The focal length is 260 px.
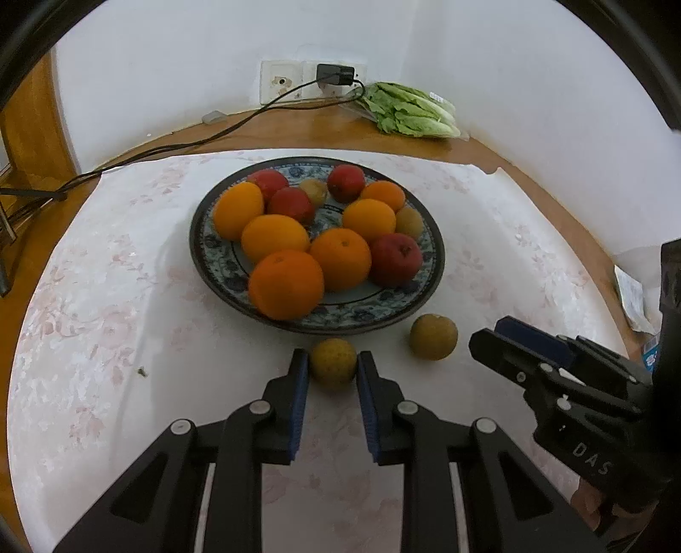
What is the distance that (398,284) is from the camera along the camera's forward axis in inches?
5.81

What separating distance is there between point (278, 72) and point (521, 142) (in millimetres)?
522

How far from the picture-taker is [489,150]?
45.1 cm

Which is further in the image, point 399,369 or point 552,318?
point 552,318

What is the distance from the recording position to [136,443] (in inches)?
3.40

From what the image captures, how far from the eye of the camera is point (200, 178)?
0.708 feet

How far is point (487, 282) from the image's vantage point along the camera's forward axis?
0.184m

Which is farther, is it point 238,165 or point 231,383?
point 238,165

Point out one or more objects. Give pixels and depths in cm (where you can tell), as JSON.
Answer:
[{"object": "small yellow-green fruit", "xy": [333, 363], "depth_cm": 11.0}, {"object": "wall socket", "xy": [310, 91], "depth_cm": 40.2}, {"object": "black cable", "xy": [191, 145]}, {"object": "patterned blue plate", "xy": [212, 245], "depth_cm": 15.2}, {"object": "white flowered cloth", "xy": [106, 340]}]

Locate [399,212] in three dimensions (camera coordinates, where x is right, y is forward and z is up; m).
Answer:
(0.049, 0.172, 0.054)

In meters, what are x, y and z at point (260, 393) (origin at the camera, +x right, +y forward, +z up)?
(-0.034, 0.117, -0.050)

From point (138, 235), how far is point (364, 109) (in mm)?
379

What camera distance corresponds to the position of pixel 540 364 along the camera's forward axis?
8.8 centimetres

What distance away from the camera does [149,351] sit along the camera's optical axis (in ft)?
0.381

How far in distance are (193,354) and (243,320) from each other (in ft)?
0.112

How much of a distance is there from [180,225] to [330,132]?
257mm

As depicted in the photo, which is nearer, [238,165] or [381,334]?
[381,334]

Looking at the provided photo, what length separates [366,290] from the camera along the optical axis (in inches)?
6.06
